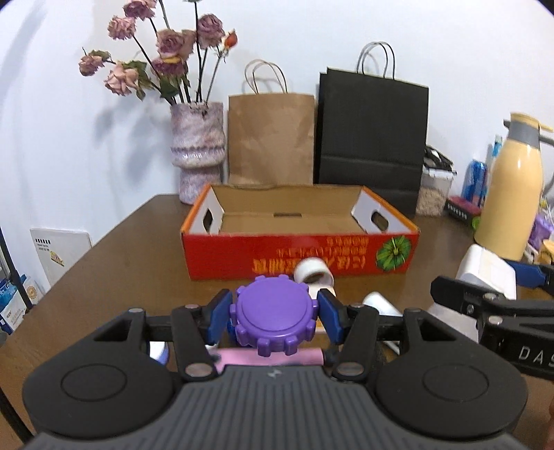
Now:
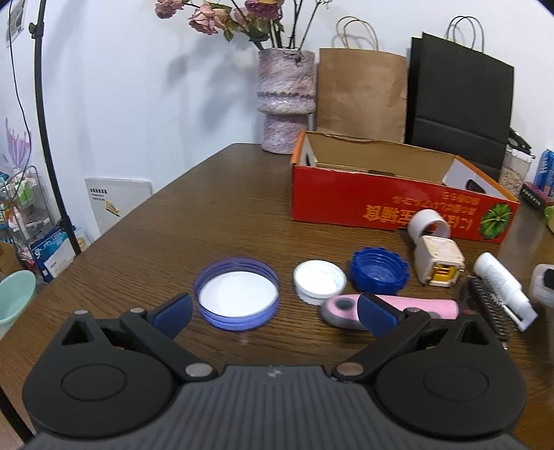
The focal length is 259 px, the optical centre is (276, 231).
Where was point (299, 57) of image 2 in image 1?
[205, 111]
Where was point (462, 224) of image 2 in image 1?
[355, 264]
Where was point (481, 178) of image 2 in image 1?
[385, 209]
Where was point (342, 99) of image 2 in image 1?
[250, 145]
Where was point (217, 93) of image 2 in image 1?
[139, 146]
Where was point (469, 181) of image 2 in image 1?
[375, 212]
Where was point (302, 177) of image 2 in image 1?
[191, 244]
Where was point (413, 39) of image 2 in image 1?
[320, 74]
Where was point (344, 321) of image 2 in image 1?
hidden
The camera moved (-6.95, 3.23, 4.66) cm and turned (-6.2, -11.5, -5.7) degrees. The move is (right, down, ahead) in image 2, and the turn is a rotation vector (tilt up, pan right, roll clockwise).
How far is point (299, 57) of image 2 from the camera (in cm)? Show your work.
Match in image 1: (205, 111)
Lens distortion: too large to triangulate
Depth: about 43.5 cm
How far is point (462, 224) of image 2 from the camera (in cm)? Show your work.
Match in image 1: (355, 264)
Lens distortion: too large to triangulate
Depth: about 27.5 cm
